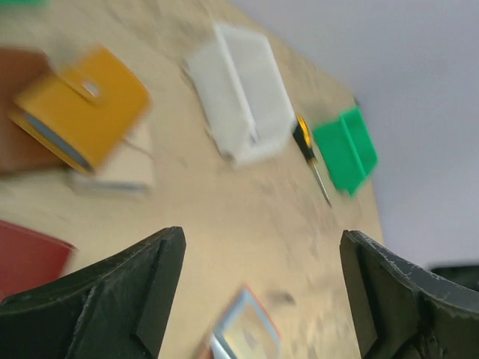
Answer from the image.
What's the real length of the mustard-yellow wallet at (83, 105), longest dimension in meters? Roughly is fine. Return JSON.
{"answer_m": 0.11}

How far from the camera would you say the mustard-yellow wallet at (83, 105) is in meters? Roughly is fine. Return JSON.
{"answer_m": 0.28}

